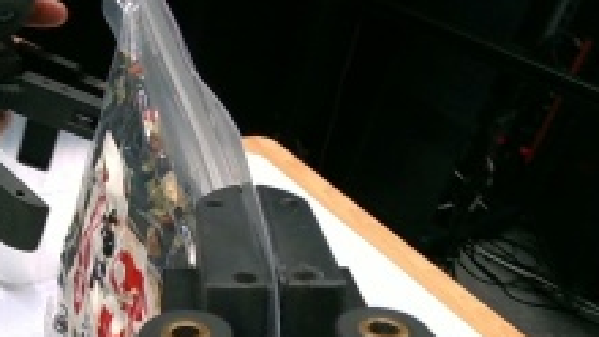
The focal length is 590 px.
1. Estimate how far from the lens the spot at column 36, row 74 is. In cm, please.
27.5 centimeters
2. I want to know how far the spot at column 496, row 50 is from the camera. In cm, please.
128.7 centimeters
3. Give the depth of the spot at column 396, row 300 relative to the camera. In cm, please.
55.8 centimeters
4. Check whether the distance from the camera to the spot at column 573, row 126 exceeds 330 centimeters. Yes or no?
no
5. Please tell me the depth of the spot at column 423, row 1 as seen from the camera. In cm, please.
175.2 centimeters
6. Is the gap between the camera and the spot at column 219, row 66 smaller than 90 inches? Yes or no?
yes
